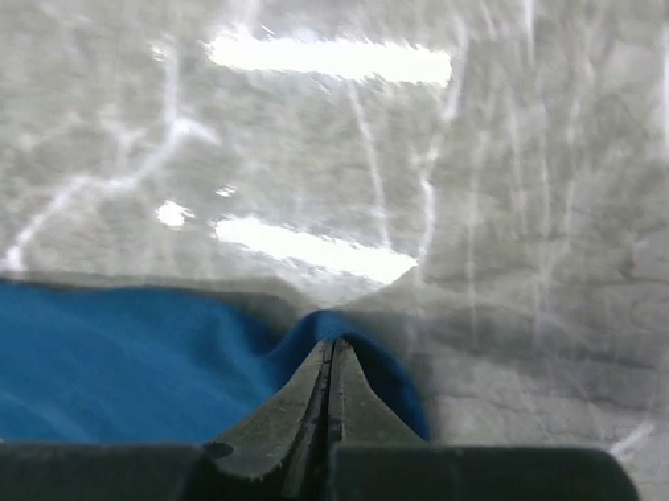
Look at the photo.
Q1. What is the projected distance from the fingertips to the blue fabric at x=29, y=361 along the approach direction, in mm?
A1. About 58 millimetres.

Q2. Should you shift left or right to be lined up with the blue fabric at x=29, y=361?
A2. My answer: left.

